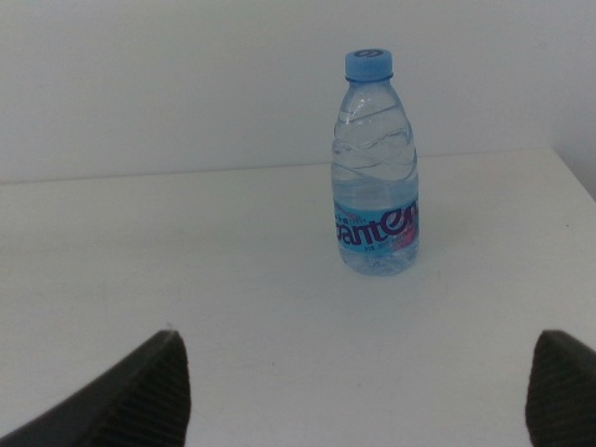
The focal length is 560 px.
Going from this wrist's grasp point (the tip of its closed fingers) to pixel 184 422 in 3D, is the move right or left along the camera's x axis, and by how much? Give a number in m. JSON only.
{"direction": "left", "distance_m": 0.036}

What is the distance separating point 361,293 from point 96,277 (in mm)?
225

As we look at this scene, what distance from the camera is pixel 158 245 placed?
0.517 meters

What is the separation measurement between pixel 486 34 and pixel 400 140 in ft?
0.817

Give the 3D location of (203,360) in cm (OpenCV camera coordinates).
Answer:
(-6.3, 9.1, 37.6)

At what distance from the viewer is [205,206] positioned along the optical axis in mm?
581

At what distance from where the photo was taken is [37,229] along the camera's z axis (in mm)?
573

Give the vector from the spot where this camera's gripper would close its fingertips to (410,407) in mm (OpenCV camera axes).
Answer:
(52, 75, 205)

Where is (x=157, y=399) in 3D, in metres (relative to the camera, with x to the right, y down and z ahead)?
(-0.025, 0.031, 0.101)

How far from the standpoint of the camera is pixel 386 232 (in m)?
0.408

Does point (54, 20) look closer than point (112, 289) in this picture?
No

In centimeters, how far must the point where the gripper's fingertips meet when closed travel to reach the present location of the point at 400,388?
23.5

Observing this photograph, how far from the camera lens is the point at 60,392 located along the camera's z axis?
0.367 metres

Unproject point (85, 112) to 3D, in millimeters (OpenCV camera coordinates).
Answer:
(-236, -123, 641)

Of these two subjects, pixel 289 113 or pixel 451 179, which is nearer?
pixel 451 179

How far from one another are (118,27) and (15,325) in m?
0.318

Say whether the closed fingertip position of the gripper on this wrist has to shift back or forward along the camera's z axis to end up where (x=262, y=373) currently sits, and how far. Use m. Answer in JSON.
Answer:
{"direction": "forward", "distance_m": 0.242}

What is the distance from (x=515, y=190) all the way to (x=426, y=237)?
12.6 centimetres

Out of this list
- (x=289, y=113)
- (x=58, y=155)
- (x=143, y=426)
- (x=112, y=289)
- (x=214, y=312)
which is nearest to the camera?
(x=143, y=426)

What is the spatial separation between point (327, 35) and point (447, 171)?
0.622 feet

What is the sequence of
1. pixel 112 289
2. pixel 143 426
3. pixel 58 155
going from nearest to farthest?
pixel 143 426
pixel 112 289
pixel 58 155

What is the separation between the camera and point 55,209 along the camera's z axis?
612 mm

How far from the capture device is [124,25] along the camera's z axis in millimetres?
586

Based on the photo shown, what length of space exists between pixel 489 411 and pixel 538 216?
234mm

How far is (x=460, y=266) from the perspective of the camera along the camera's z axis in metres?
0.437

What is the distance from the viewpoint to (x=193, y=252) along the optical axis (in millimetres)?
500

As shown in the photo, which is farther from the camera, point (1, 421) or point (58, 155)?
point (58, 155)
